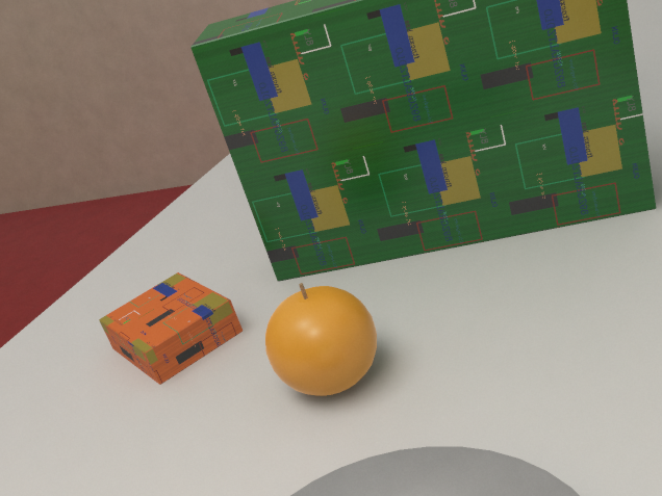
need distance the surface at (648, 192) to the box at pixel (171, 327)
Reply in plain English.
The box at pixel (171, 327) lies at a distance from the surface at (648, 192) of about 344 millimeters.

need distance the surface at (463, 181) to the surface at (251, 229)
Reply in plain English.
The surface at (251, 229) lies at a distance from the surface at (463, 181) of about 233 millimeters.

need distance the surface at (62, 388) to the surface at (355, 343)
Reply in plain English.
The surface at (355, 343) lies at a distance from the surface at (62, 388) of about 253 millimeters.

need distance the surface at (335, 95) to the surface at (334, 360)
Reply in plain English.
The surface at (334, 360) lies at a distance from the surface at (335, 95) of about 198 millimeters.

The box at pixel (171, 327) is how far from the camera? Reply in plain English.
In camera coordinates, the box at pixel (171, 327) has a depth of 646 millimeters.

How far back is the surface at (251, 229) relative to the surface at (334, 360), as seen by the camera? Reply in plain English.
Behind the surface at (334, 360), at a greater camera distance, sits the surface at (251, 229), by 283 millimeters.

Can you tell me whether the surface at (335, 95) or the surface at (355, 343) is closer to the camera? Reply in plain English.
Looking at the surface at (335, 95) and the surface at (355, 343), what sits nearer the lens is the surface at (355, 343).

depth from camera for the surface at (648, 192)
Reply in plain English.
The surface at (648, 192) sits 648 millimeters from the camera.

